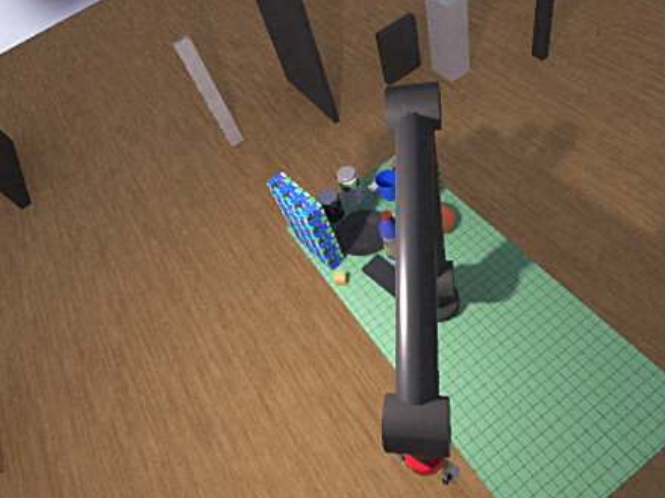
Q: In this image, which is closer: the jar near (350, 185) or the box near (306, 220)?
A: the box
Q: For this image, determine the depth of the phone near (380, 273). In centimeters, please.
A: 157cm
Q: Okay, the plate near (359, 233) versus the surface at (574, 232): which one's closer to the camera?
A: the plate near (359, 233)
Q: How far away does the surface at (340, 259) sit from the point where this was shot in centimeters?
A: 161cm
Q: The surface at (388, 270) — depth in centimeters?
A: 157cm
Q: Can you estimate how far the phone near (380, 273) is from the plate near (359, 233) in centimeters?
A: 17cm
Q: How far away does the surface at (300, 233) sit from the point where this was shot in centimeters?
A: 162cm
